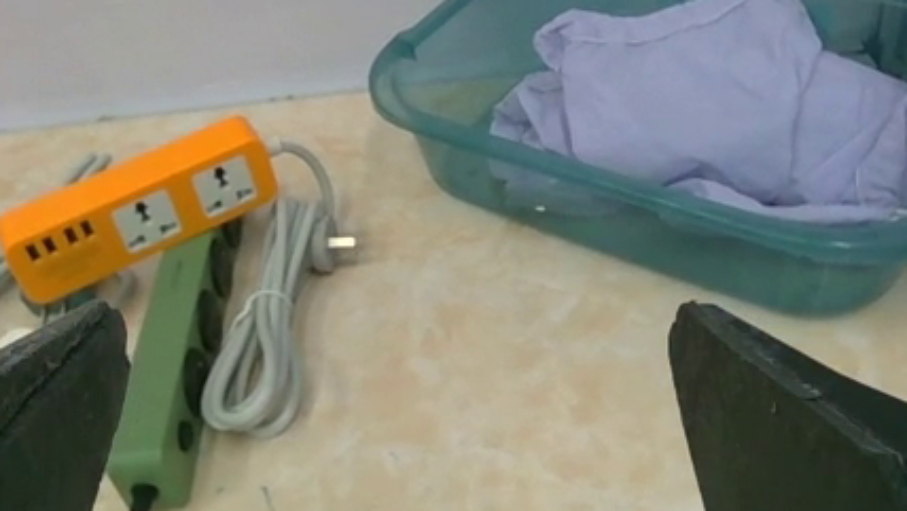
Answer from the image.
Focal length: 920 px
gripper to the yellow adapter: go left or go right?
left

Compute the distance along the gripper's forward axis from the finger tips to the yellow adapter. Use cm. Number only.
27.0

